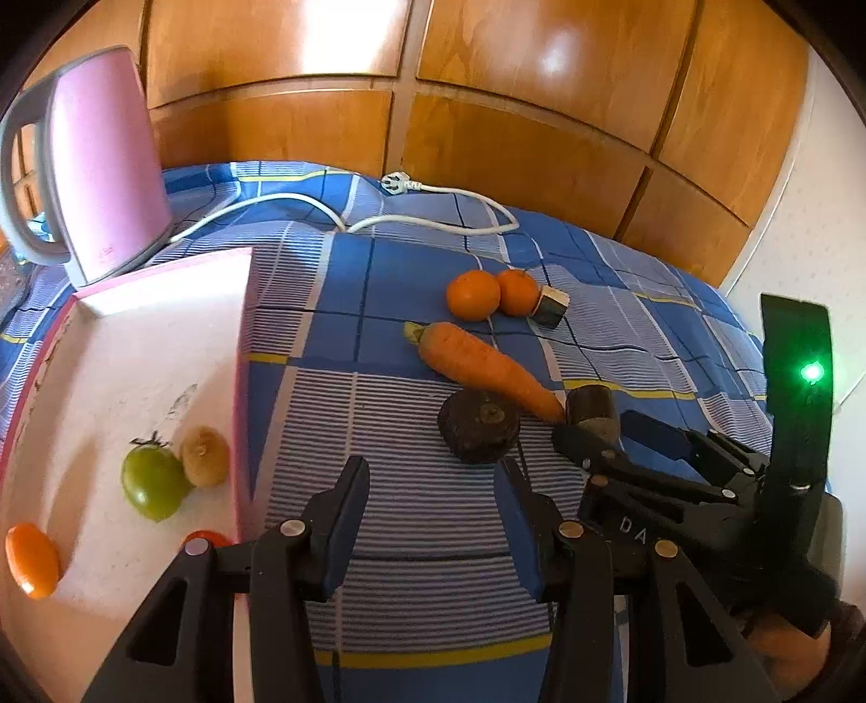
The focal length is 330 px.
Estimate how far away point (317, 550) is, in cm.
6.9
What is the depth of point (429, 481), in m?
0.154
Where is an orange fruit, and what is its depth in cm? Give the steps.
Position in the image: (473, 293)
Opposite edges: (446, 295), (499, 295)
Size in the image = 499 - 446 = 53 px
Physical size ~ 3.9 cm
Distance = focal length * physical size / size in the image = 330 * 3.9 / 53 = 24.3 cm
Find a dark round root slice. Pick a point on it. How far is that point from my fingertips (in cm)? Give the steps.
Where the fingertips would meet: pixel (429, 463), depth ~ 13.1 cm
Dark round root slice: pixel (479, 425), depth ~ 15.9 cm
Ahead = object depth - fingertip depth = 15.9 - 13.1 = 2.8 cm
Right of the fingertips ~ 2.4 cm
Down from the fingertips ~ -1.1 cm
Distance = sqrt(ahead**2 + right**2 + down**2) = sqrt(2.8**2 + 2.4**2 + (-1.1)**2) = 3.8 cm
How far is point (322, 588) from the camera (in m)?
0.061
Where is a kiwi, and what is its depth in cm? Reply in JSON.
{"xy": [205, 452], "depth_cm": 11.1}
